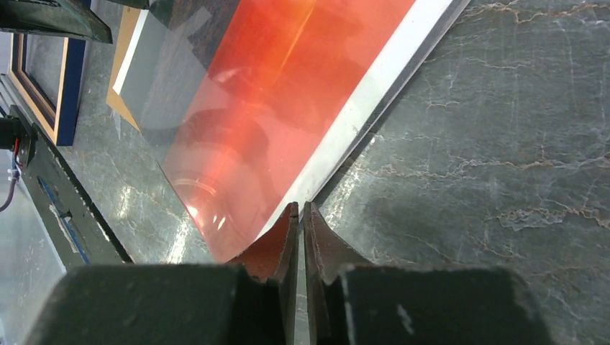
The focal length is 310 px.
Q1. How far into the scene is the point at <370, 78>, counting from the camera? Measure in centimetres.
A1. 16.4 centimetres

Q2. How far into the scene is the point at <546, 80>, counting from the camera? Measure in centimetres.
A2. 12.3 centimetres

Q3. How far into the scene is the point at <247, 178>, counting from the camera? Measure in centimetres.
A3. 21.9 centimetres

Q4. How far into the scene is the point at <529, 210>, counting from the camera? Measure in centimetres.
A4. 12.6 centimetres

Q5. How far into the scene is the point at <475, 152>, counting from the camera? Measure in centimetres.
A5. 13.8 centimetres

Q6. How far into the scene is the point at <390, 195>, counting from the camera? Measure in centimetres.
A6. 16.1 centimetres

